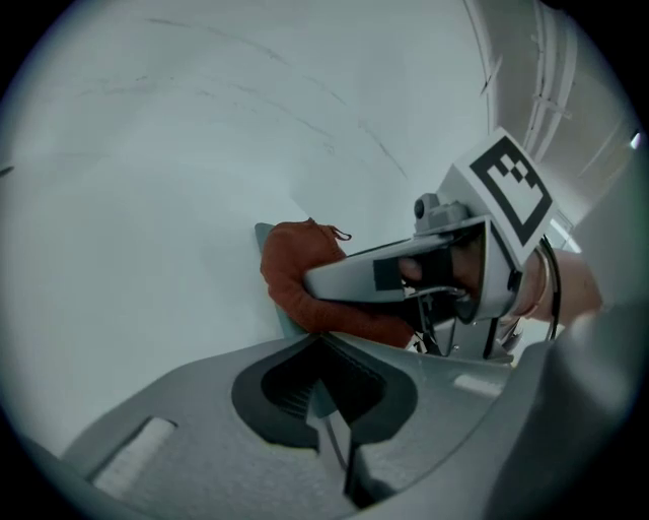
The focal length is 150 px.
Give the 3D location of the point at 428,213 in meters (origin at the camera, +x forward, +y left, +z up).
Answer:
(0.110, -0.087, 0.037)

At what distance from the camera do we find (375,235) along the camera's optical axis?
2.942ft

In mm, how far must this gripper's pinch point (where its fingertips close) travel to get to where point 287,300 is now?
43

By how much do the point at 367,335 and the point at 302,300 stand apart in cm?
5.7

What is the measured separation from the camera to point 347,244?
804mm

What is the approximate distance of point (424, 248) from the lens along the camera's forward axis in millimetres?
77

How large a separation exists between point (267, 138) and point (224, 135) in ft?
0.34

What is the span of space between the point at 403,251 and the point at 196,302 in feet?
0.50

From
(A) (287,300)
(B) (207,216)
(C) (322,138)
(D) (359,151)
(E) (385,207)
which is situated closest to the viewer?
(A) (287,300)

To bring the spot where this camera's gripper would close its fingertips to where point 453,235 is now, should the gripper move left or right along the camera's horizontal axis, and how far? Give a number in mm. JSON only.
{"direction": "right", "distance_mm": 67}

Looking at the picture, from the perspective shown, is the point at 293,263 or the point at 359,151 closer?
the point at 293,263

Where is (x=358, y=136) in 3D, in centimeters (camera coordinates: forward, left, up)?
(41.9, -11.3, 40.0)

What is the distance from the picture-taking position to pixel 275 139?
0.32 meters

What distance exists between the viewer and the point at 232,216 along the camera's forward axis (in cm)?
21.0

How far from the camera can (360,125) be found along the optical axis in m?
0.39

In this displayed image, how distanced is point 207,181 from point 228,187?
0.150 feet

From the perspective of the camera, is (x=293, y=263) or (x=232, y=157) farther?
(x=232, y=157)

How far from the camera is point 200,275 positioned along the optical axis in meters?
0.12

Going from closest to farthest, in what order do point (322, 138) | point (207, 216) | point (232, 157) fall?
point (207, 216) < point (232, 157) < point (322, 138)

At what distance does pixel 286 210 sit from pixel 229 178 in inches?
6.53

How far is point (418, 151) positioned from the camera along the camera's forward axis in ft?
1.91

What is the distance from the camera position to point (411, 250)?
8.0cm

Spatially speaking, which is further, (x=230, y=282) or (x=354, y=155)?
(x=354, y=155)

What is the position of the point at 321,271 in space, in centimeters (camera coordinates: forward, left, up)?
(10.9, 0.2, -1.0)

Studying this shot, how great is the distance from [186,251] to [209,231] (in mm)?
46

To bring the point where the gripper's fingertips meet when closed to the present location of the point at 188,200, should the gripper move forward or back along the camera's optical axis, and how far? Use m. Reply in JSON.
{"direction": "forward", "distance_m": 0.067}

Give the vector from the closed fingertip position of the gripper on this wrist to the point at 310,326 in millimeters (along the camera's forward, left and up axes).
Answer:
(3, 18, 0)
